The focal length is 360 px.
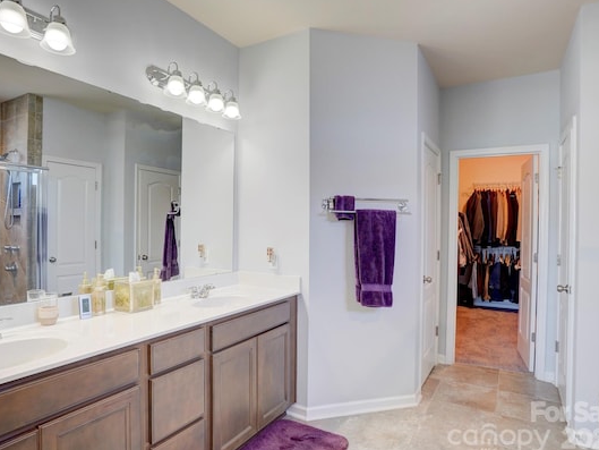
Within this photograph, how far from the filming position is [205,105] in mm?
2551

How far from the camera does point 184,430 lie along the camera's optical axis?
5.61 feet

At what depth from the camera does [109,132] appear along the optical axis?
200 centimetres

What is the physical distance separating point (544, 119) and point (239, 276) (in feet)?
9.96

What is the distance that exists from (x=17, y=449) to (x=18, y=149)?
1230mm

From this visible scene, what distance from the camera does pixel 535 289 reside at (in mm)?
3381

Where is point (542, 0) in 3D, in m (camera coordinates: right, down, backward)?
(1.48, -1.37, -2.29)

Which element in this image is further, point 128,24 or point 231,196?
point 231,196

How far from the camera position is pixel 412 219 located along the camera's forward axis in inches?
110

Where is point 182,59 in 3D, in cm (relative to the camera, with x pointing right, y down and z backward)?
(-78, -111, -241)

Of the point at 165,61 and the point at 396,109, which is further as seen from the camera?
the point at 396,109

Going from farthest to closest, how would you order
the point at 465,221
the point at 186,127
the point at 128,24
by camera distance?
1. the point at 465,221
2. the point at 186,127
3. the point at 128,24

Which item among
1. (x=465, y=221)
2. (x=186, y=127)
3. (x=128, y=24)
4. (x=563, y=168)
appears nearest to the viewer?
(x=128, y=24)

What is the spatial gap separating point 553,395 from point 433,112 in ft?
8.38

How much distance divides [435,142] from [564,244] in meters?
1.34

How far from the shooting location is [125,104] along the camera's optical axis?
2069 mm

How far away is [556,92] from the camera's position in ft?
10.9

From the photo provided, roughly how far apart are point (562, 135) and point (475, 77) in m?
0.92

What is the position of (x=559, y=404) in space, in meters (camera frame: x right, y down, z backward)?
(1.99, 1.37, -2.86)

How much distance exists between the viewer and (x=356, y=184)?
2.68 meters

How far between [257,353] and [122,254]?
0.99 m

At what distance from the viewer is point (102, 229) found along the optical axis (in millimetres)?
1965
